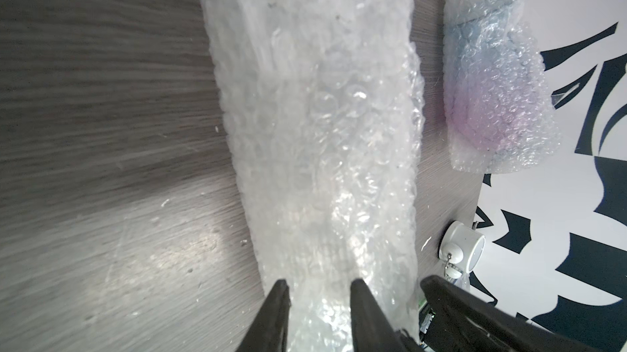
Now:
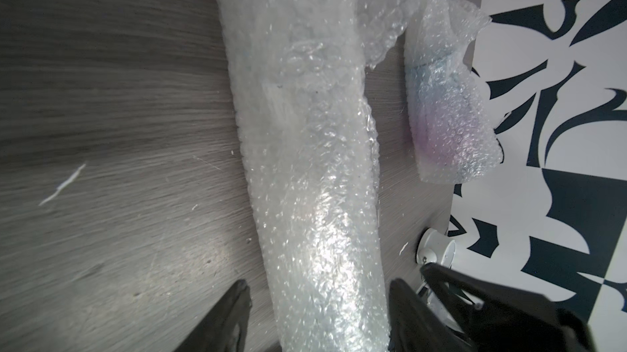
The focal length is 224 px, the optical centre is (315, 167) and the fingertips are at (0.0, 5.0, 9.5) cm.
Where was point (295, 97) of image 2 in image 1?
[299, 24]
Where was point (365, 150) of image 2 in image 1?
[409, 126]
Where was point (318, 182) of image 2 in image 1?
[335, 174]
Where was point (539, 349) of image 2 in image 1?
out of view
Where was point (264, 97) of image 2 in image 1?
[246, 27]
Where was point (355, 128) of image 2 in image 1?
[398, 88]
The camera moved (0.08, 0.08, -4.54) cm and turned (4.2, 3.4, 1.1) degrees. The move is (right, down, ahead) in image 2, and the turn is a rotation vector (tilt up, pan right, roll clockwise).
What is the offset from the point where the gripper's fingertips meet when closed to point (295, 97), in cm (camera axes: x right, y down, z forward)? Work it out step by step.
Same point in image 1: (299, 24)
Lens distortion: small
With the camera's turn undone = (299, 24) rotated by (-4.2, -3.4, -1.1) degrees = (284, 46)
Parallax in y = 46 - 97 = -51 px
Pixels from centre = 46 - 167 = -121 px
Depth = (focal length × move down - pixels from centre × move ahead) / parallax = (224 × 0.08 - (-121) × (-4.54)) / (-51) = (17.92 - 549.34) / (-51) = -531.42 / (-51) = 10.4 cm
Right of the camera ≈ -0.9 cm
Down from the camera ≈ -3.1 cm
From the fingertips = (right, down, depth) - fingertips = (-0.9, -3.1, 10.4) - (0.0, 5.0, 9.5) = (-0.9, -8.1, 0.9) cm
Is that point where the fingertips would close? no
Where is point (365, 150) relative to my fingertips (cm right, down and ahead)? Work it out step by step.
Same point in image 1: (409, 126)
Lens distortion: small
With the camera's turn undone = (409, 126) rotated by (-4.2, -3.4, -1.1) degrees = (392, 142)
Parallax in x = 392 - 365 = 27 px
Pixels from centre = 392 - 315 = 77 px
Depth = (focal length × move right - pixels from centre × move ahead) / parallax = (224 × 0.08 - 77 × (-4.54)) / 27 = (17.92 - (-349.58)) / 27 = 367.5 / 27 = 13.6 cm
Right of the camera = (x - centre x) × depth / focal length = (365 - 315) × 13.6 / 224 = 3.0 cm
Down from the camera = (y - centre y) × depth / focal length = (150 - 167) × 13.6 / 224 = -1.0 cm
From the fingertips = (right, down, depth) - fingertips = (3.0, -1.0, 13.6) - (0.0, 5.0, 9.5) = (3.0, -6.0, 4.1) cm
Is that point where the fingertips would close? no
